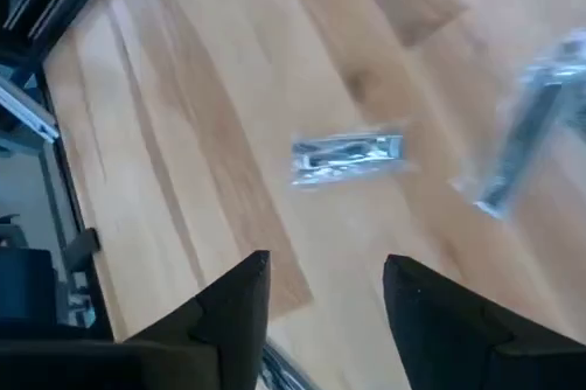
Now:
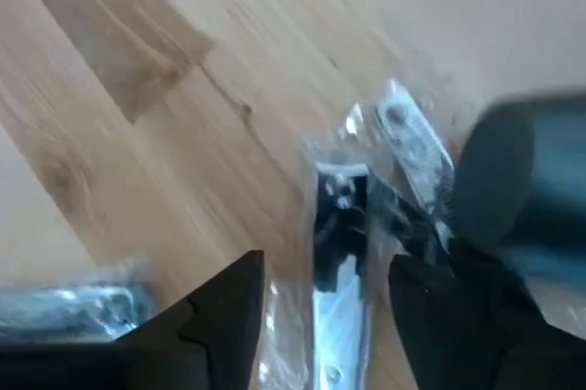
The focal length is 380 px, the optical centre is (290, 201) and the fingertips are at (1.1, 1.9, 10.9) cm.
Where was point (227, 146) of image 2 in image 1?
[465, 65]
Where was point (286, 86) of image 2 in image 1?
[510, 31]
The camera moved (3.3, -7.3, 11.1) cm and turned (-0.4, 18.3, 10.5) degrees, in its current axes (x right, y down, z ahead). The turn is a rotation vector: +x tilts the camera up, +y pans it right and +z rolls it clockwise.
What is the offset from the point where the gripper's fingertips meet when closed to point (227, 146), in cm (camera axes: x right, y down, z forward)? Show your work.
Same point in image 1: (465, 65)
Lens distortion: small
Without the rotation = (465, 65) rotated by (0.4, -18.3, -10.5) degrees = (309, 56)
Shift in y = 56 - 146 = -90 px
Pixels from centre = 56 - 201 = -145 px
Depth = (focal length * move down - pixels from centre * move ahead) / shift = (380 * (-7.3) - (-145) * 11.1) / (-90) = (-2774 - (-1609.5)) / (-90) = -1164.5 / (-90) = 12.9 cm
Right of the camera = (x - centre x) * depth / focal length = (227 - 290) * 12.9 / 380 = -2.1 cm
Down from the camera = (y - centre y) * depth / focal length = (146 - 201) * 12.9 / 380 = -1.9 cm
Offset = (right, down, depth) - fingertips = (-2.1, -1.9, 12.9) - (1.1, 1.9, 10.9) = (-3.2, -3.8, 2.0) cm
Between the fingers? no
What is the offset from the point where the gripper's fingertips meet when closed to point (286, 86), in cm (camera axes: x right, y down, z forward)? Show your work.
Same point in image 1: (510, 31)
Lens distortion: small
Without the rotation = (510, 31) rotated by (0.4, -18.3, -10.5) degrees = (340, 23)
Shift in y = 23 - 86 = -63 px
Pixels from centre = 23 - 201 = -178 px
Depth = (focal length * move down - pixels from centre * move ahead) / shift = (380 * (-7.3) - (-178) * 11.1) / (-63) = (-2774 - (-1975.8)) / (-63) = -798.2 / (-63) = 12.7 cm
Right of the camera = (x - centre x) * depth / focal length = (286 - 290) * 12.7 / 380 = -0.1 cm
Down from the camera = (y - centre y) * depth / focal length = (86 - 201) * 12.7 / 380 = -3.8 cm
Offset = (right, down, depth) - fingertips = (-0.1, -3.8, 12.7) - (1.1, 1.9, 10.9) = (-1.2, -5.7, 1.8) cm
Between the fingers? no
